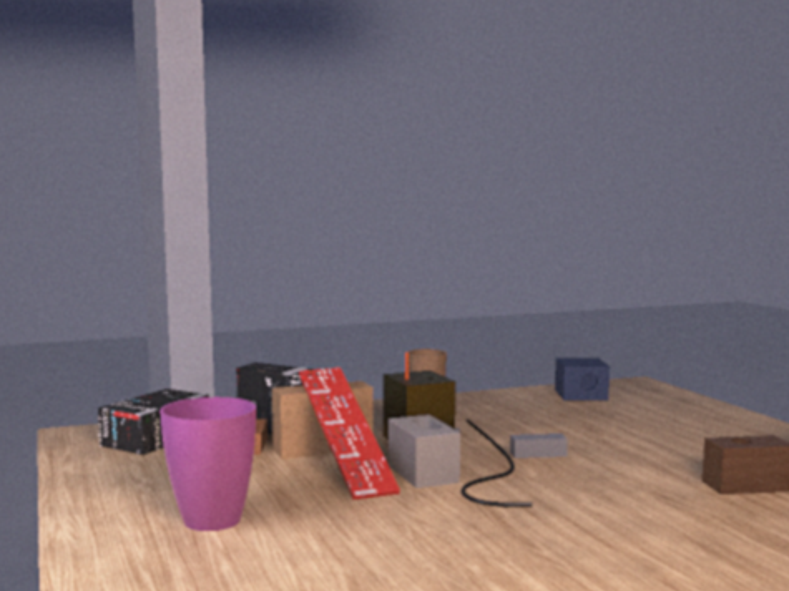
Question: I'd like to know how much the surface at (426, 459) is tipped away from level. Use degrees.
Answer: 90

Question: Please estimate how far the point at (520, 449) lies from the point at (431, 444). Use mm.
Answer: 149

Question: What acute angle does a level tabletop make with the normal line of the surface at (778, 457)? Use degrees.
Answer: 0

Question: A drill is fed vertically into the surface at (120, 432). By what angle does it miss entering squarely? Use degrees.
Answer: 90

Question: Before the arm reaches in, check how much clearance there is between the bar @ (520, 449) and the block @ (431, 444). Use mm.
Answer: 95

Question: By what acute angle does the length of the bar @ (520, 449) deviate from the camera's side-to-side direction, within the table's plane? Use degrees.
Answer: 7

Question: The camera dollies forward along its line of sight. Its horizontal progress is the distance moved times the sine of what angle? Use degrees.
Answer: 83

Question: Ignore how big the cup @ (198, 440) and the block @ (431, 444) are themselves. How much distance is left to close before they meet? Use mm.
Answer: 174

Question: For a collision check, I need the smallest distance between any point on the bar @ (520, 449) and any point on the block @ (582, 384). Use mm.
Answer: 249

